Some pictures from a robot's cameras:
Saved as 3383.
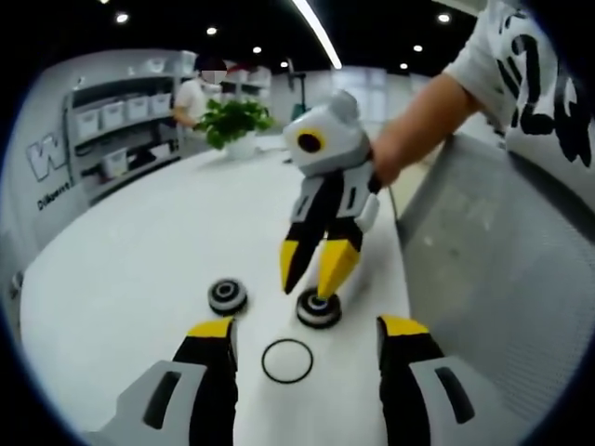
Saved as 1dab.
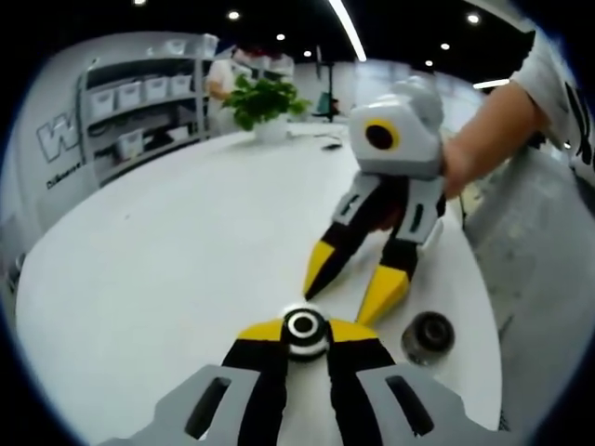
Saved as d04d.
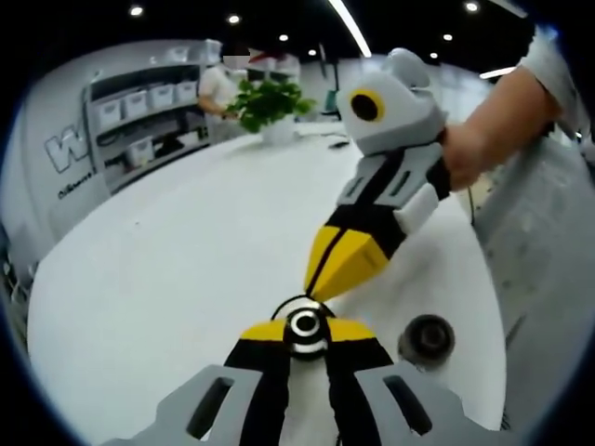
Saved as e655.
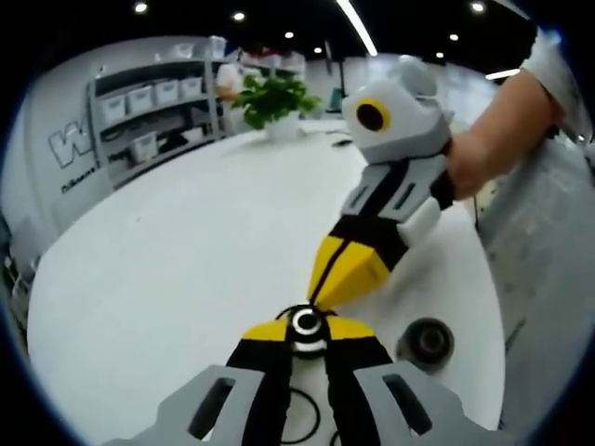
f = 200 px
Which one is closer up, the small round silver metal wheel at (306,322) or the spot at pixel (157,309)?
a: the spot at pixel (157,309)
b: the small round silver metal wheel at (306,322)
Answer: b
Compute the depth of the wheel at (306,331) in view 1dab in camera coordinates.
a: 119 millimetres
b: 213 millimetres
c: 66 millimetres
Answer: a
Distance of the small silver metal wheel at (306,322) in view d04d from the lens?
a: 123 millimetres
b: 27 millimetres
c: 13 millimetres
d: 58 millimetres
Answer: a
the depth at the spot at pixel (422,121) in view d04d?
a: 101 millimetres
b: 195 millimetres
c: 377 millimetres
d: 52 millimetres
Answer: a
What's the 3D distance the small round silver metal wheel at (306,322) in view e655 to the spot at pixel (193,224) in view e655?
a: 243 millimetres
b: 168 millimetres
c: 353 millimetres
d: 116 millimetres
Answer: a
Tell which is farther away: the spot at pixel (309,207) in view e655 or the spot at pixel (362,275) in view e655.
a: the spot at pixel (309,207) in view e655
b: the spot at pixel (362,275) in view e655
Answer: a
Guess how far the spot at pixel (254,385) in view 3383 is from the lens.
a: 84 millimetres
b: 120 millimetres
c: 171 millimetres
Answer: b
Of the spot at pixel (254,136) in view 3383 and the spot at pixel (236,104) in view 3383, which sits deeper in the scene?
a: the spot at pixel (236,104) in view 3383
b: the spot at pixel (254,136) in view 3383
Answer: b
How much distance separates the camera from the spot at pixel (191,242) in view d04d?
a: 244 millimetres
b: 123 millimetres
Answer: a
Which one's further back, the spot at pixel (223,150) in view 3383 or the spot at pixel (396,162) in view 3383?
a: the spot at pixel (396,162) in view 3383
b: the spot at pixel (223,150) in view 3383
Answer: b
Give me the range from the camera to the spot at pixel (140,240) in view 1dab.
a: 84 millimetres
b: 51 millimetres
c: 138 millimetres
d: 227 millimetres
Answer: d
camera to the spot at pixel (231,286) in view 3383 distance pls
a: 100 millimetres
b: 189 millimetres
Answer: b
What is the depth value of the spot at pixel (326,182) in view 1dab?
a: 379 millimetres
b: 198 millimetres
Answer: a
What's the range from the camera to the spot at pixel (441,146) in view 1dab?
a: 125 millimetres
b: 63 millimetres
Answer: a
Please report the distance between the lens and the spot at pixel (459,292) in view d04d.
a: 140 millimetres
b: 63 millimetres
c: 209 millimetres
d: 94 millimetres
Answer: a
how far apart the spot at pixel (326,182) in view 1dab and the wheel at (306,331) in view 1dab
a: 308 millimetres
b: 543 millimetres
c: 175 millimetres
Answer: a
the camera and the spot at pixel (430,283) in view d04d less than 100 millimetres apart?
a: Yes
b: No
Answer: b
